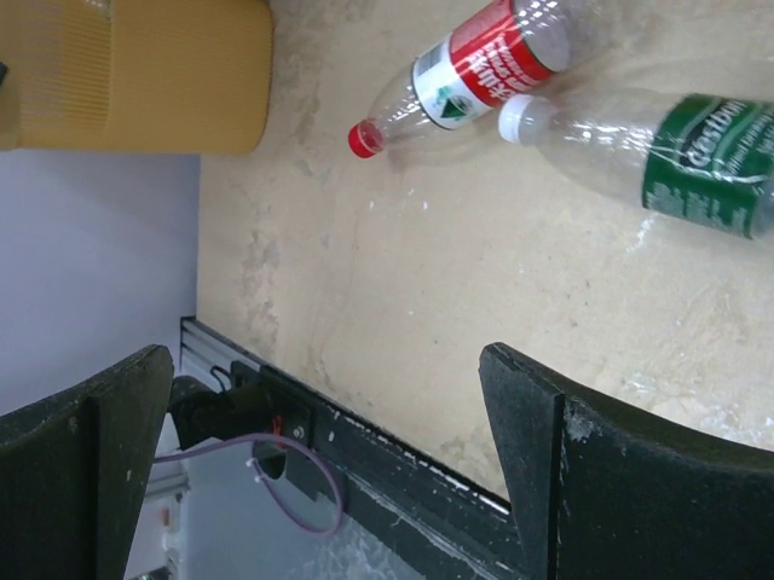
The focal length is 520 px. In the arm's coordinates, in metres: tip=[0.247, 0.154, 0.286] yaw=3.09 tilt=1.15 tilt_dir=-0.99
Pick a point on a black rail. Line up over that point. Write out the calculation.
Black rail: at (390, 453)
Spot straight below the gripper: (693, 303)
Error right in the image: about -0.263 m
Error up in the image: about -0.170 m
Image right, in the arm's axes = (cos(yaw), sin(yaw)) = (cos(3.09), sin(3.09)) = (-0.999, 0.052)
Image up, in the arm's axes = (-sin(yaw), cos(yaw)) = (-0.052, -0.999)
Move = error right * image right + error up * image up = -0.263 * (-0.999, 0.052) + (-0.170) * (-0.052, -0.999) = (0.272, 0.156) m
New position = tip + move = (0.247, 0.154) + (0.272, 0.156) = (0.519, 0.310) m
Distance to move = sqrt(0.272^2 + 0.156^2) = 0.314 m
Lined up before the move (within 0.02 m)? 0.314 >= 0.02, so no
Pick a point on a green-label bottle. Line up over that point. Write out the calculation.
Green-label bottle: at (704, 150)
Spot straight below the gripper: (693, 303)
Error right in the image: about 0.024 m
Error up in the image: about 0.079 m
Image right, in the arm's axes = (cos(yaw), sin(yaw)) = (cos(3.09), sin(3.09)) = (-0.999, 0.052)
Image up, in the arm's axes = (-sin(yaw), cos(yaw)) = (-0.052, -0.999)
Move = error right * image right + error up * image up = 0.024 * (-0.999, 0.052) + 0.079 * (-0.052, -0.999) = (-0.028, -0.078) m
New position = tip + move = (0.247, 0.154) + (-0.028, -0.078) = (0.219, 0.076) m
Distance to move = sqrt((-0.028)^2 + (-0.078)^2) = 0.083 m
Lined up before the move (within 0.02 m)? 0.083 >= 0.02, so no
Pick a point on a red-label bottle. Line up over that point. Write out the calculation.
Red-label bottle: at (467, 67)
Spot straight below the gripper: (693, 303)
Error right in the image: about -0.116 m
Error up in the image: about 0.158 m
Image right, in the arm's axes = (cos(yaw), sin(yaw)) = (cos(3.09), sin(3.09)) = (-0.999, 0.052)
Image up, in the arm's axes = (-sin(yaw), cos(yaw)) = (-0.052, -0.999)
Move = error right * image right + error up * image up = -0.116 * (-0.999, 0.052) + 0.158 * (-0.052, -0.999) = (0.108, -0.164) m
New position = tip + move = (0.247, 0.154) + (0.108, -0.164) = (0.355, -0.010) m
Distance to move = sqrt(0.108^2 + (-0.164)^2) = 0.196 m
Lined up before the move (within 0.02 m)? 0.196 >= 0.02, so no
